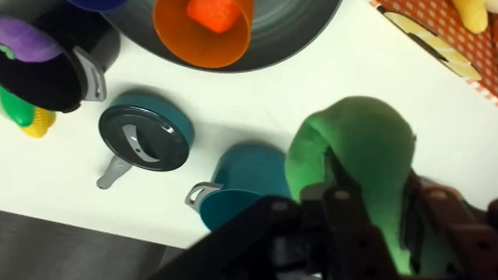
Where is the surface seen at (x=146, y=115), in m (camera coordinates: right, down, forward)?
(-0.115, -0.029, 0.510)

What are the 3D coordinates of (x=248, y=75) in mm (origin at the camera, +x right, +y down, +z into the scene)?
(-1, -70, 481)

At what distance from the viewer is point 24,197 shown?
0.774m

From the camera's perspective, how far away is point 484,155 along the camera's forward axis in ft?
1.619

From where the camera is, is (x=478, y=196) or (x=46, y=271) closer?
(x=478, y=196)

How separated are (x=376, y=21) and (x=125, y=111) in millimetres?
295

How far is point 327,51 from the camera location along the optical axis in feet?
1.448

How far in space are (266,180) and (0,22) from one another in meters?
0.301

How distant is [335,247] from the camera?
97 millimetres

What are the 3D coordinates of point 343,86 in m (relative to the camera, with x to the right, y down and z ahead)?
(0.102, -0.058, 0.467)

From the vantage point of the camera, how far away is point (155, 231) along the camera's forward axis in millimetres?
762

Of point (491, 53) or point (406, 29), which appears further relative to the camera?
point (491, 53)

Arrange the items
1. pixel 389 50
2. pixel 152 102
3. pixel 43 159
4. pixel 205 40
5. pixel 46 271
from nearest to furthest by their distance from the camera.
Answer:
pixel 205 40 < pixel 389 50 < pixel 152 102 < pixel 43 159 < pixel 46 271

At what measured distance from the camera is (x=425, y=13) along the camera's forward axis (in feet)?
1.008

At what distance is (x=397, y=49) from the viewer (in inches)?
16.62

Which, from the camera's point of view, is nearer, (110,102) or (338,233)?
(338,233)

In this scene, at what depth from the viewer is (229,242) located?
4.18 inches

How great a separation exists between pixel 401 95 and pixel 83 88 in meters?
0.320

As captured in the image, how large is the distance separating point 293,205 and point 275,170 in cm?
39.9

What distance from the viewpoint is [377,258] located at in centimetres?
9.2

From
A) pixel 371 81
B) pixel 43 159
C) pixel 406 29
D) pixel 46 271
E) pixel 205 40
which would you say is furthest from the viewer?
pixel 46 271

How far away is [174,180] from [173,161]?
0.318 feet

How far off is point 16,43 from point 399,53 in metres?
0.359
